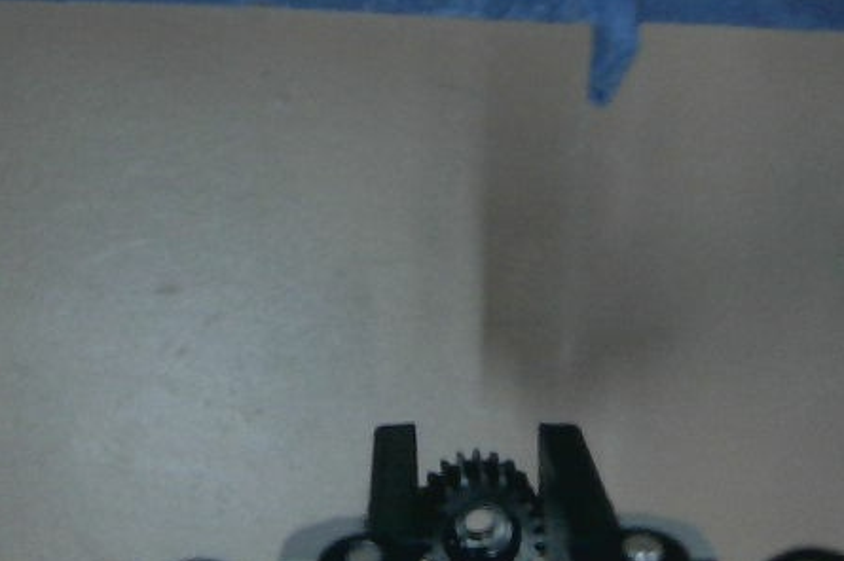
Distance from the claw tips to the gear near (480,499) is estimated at 1.1 centimeters.
